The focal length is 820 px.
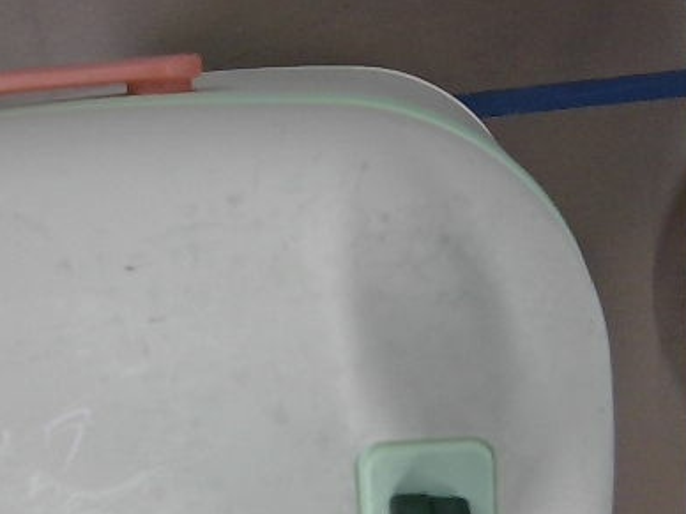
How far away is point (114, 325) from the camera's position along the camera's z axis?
0.148 metres

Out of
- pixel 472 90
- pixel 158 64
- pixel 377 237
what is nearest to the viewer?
pixel 377 237

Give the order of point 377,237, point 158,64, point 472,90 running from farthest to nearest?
1. point 472,90
2. point 158,64
3. point 377,237

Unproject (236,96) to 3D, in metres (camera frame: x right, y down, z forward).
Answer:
(-0.020, -0.031, 0.156)

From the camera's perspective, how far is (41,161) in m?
0.148

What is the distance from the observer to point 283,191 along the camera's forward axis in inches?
5.60

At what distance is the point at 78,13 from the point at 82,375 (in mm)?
208

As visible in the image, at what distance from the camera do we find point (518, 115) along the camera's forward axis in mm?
312

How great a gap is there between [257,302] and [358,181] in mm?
28

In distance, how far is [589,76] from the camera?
0.305 m

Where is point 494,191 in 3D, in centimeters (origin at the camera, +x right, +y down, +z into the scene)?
(2.7, -1.2, 14.7)

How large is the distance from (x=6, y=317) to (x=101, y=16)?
0.648 feet

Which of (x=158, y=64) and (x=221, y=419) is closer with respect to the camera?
(x=221, y=419)

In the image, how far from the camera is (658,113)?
1.006ft

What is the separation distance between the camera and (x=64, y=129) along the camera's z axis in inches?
5.93

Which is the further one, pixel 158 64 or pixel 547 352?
pixel 158 64

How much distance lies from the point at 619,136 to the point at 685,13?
50 millimetres

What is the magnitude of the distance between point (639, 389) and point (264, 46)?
8.21 inches

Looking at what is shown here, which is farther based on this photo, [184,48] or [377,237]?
[184,48]

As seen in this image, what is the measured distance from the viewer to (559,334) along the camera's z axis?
0.149m

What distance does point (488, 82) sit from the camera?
309 mm

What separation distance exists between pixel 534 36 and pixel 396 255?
0.625 ft

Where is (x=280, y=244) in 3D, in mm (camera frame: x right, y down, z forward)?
(-11, -2, 143)
